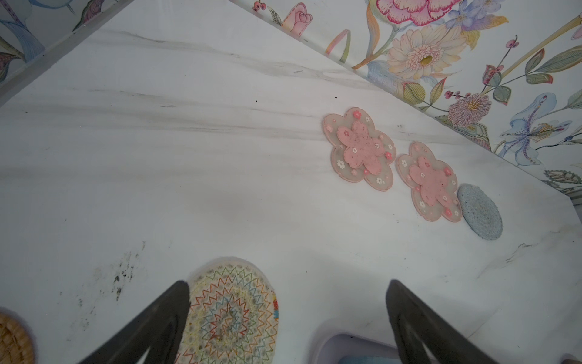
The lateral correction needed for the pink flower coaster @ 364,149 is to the right.
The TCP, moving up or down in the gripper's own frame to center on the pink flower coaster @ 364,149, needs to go 3.2 cm down.
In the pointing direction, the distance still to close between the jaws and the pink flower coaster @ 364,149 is 27.6 cm.
